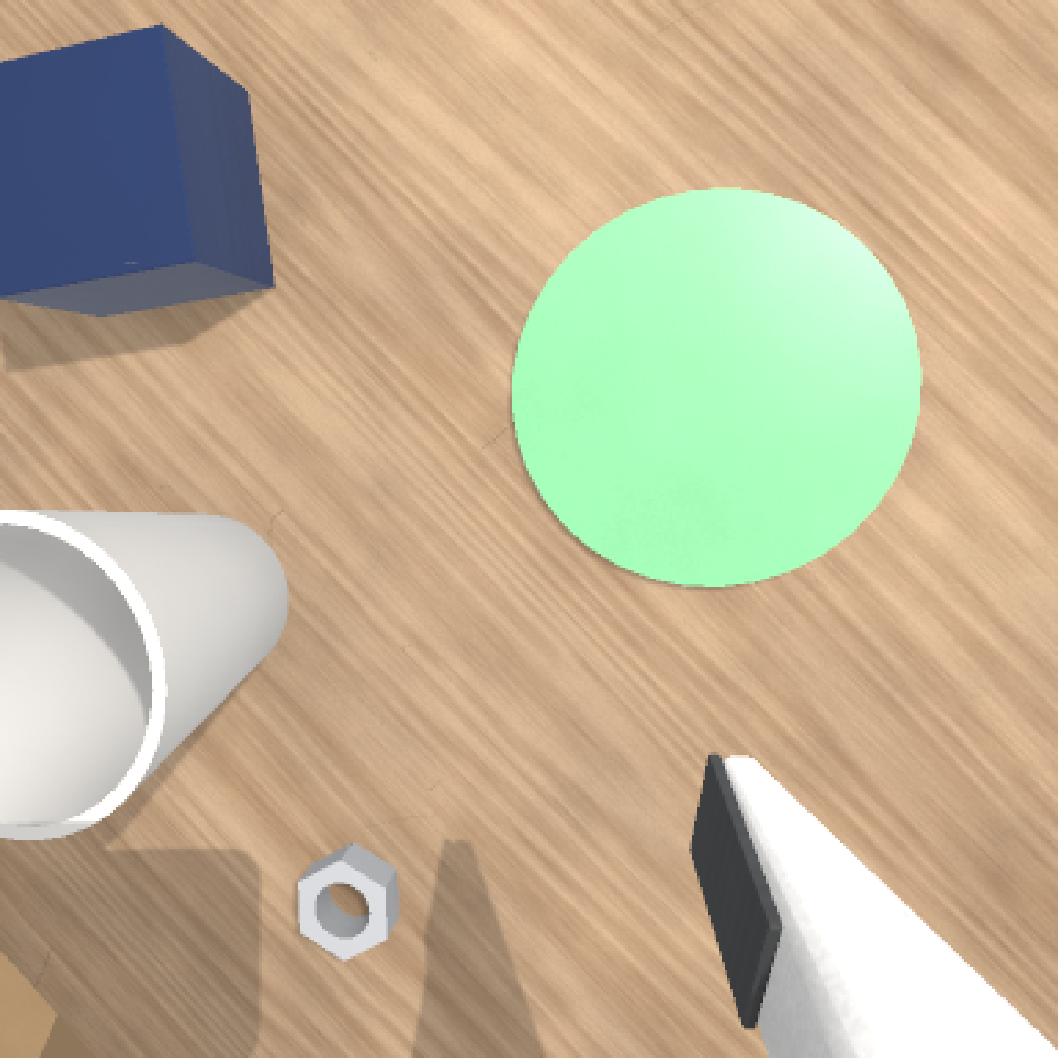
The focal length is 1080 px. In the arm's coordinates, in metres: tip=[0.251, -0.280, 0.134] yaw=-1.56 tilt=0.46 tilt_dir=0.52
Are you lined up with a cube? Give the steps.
Cube: pixel (117, 177)
Where the gripper would land: (503, 584)
Gap right in the picture ≈ -0.087 m
Gap up in the picture ≈ 0.100 m
Picture right, in the arm's axes = (cos(yaw), sin(yaw)) = (cos(-1.56), sin(-1.56)) = (0.011, -1.000)
Picture up, in the arm's axes = (-sin(yaw), cos(yaw)) = (1.000, 0.011)
Move = gap right * picture right + gap up * picture up = -0.087 * (0.011, -1.000) + 0.100 * (1.000, 0.011) = (0.099, 0.088) m
Goal = tip + move = (0.251, -0.280) + (0.099, 0.088) = (0.350, -0.192) m
Length of the move = sqrt(0.099^2 + 0.088^2) = 0.132 m
Lined up (within 0.02 m)? 0.132 >= 0.02, so no
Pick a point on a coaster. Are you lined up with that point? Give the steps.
Coaster: pixel (717, 387)
Where the gripper would land: (503, 584)
Gap right in the picture ≈ 0.054 m
Gap up in the picture ≈ 0.055 m
Picture right, in the arm's axes = (cos(yaw), sin(yaw)) = (cos(-1.56), sin(-1.56)) = (0.011, -1.000)
Picture up, in the arm's axes = (-sin(yaw), cos(yaw)) = (1.000, 0.011)
Move = gap right * picture right + gap up * picture up = 0.054 * (0.011, -1.000) + 0.055 * (1.000, 0.011) = (0.056, -0.053) m
Goal = tip + move = (0.251, -0.280) + (0.056, -0.053) = (0.307, -0.333) m
Length of the move = sqrt(0.056^2 + (-0.053)^2) = 0.077 m
Lined up (within 0.02 m)? 0.077 >= 0.02, so no
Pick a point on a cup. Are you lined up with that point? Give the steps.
Cup: pixel (61, 654)
Where the gripper would land: (503, 584)
Gap right in the picture ≈ -0.109 m
Gap up in the picture ≈ -0.019 m
Picture right, in the arm's axes = (cos(yaw), sin(yaw)) = (cos(-1.56), sin(-1.56)) = (0.011, -1.000)
Picture up, in the arm's axes = (-sin(yaw), cos(yaw)) = (1.000, 0.011)
Move = gap right * picture right + gap up * picture up = -0.109 * (0.011, -1.000) + (-0.019) * (1.000, 0.011) = (-0.020, 0.109) m
Goal = tip + move = (0.251, -0.280) + (-0.020, 0.109) = (0.231, -0.171) m
Length of the move = sqrt((-0.020)^2 + 0.109^2) = 0.111 m
Lined up (within 0.02 m)? 0.111 >= 0.02, so no
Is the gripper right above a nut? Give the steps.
Nut: pixel (337, 921)
Where the gripper would land: (503, 584)
Gap right in the picture ≈ -0.044 m
Gap up in the picture ≈ -0.101 m
Picture right, in the arm's axes = (cos(yaw), sin(yaw)) = (cos(-1.56), sin(-1.56)) = (0.011, -1.000)
Picture up, in the arm's axes = (-sin(yaw), cos(yaw)) = (1.000, 0.011)
Move = gap right * picture right + gap up * picture up = -0.044 * (0.011, -1.000) + (-0.101) * (1.000, 0.011) = (-0.101, 0.043) m
Goal = tip + move = (0.251, -0.280) + (-0.101, 0.043) = (0.150, -0.237) m
Length of the move = sqrt((-0.101)^2 + 0.043^2) = 0.110 m
Lined up (within 0.02 m)? 0.110 >= 0.02, so no
